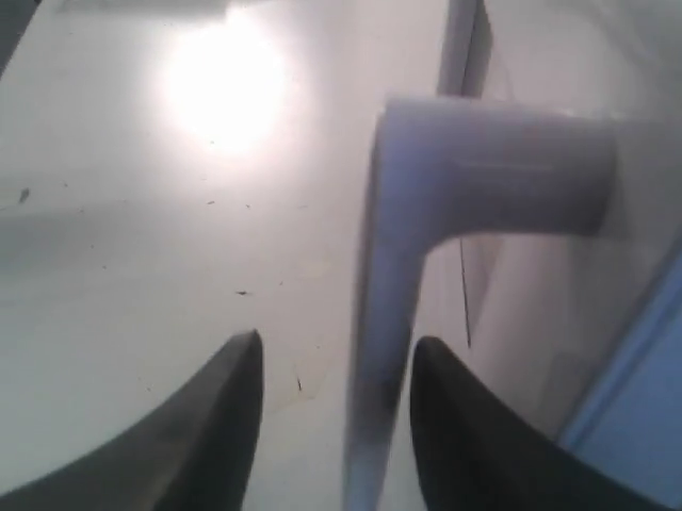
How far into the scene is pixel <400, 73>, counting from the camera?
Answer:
approx. 592 mm
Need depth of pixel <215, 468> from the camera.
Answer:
approx. 77 mm
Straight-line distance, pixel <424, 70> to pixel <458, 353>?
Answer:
approx. 387 mm
